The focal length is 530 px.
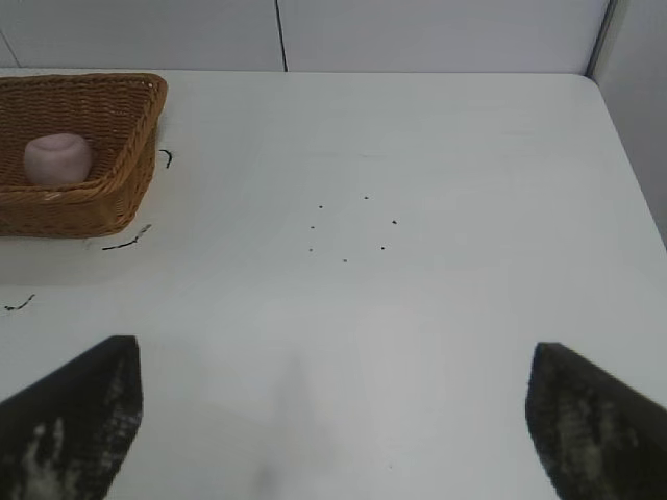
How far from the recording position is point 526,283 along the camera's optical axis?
0.445 meters

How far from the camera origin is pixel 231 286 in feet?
1.480

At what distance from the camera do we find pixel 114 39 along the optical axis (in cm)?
68.8

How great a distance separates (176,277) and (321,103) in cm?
30.0

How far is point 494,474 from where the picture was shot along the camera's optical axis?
0.337 metres

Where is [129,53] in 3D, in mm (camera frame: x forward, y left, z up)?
(702, 269, 241)

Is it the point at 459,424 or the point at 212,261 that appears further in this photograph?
the point at 212,261

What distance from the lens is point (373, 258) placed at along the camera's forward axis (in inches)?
18.47

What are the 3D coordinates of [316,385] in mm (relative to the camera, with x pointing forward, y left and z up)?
(383, 15, -106)

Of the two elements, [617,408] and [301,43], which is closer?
[617,408]

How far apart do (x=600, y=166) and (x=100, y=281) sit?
0.493m

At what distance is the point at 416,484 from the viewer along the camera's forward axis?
33.4cm

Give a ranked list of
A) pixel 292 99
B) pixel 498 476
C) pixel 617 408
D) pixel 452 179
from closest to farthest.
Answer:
pixel 617 408 < pixel 498 476 < pixel 452 179 < pixel 292 99

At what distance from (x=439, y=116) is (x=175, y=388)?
41.8 cm

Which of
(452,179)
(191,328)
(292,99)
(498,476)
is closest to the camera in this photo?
(498,476)

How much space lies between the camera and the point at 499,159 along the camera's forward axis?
0.563 meters

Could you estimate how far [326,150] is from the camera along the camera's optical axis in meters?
0.584

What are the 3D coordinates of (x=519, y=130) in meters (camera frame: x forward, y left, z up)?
(0.600, -0.204, 0.120)

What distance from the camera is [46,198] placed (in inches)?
16.83

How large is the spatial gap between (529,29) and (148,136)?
45.2cm

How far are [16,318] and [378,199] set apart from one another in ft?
1.077

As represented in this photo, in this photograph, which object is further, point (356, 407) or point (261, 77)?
point (261, 77)

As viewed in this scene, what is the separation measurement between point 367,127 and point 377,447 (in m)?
0.372
